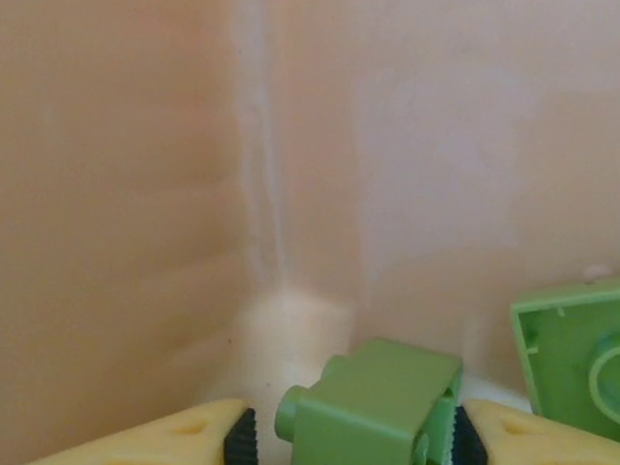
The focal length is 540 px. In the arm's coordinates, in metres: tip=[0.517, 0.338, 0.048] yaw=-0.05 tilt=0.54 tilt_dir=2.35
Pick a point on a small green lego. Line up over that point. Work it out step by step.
Small green lego: pixel (367, 432)
Going straight down, the gripper lands at: (355, 424)
Gap right in the picture ≈ 0.008 m
Gap up in the picture ≈ 0.006 m
Picture right, in the arm's axes = (cos(yaw), sin(yaw)) = (cos(-0.05), sin(-0.05)) = (0.999, -0.050)
Picture up, in the arm's axes = (-sin(yaw), cos(yaw)) = (0.050, 0.999)
Move = gap right · picture right + gap up · picture up = 0.008 · (0.999, -0.050) + 0.006 · (0.050, 0.999) = (0.008, 0.006) m
Target = tip + move = (0.517, 0.338) + (0.008, 0.006) = (0.525, 0.344) m
Distance to move = √(0.008² + 0.006²) = 0.010 m
Lined up before the move (within 0.02 m)? 0.010 < 0.02, so yes
